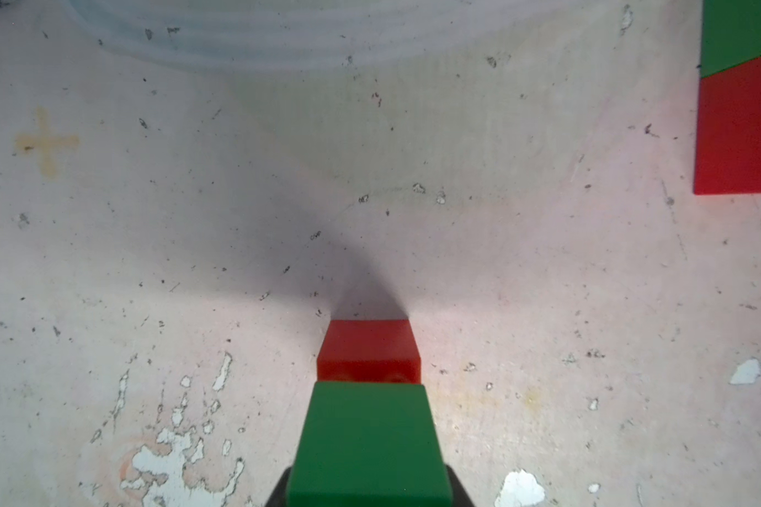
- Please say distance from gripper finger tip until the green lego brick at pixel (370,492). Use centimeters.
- 2.9 cm.
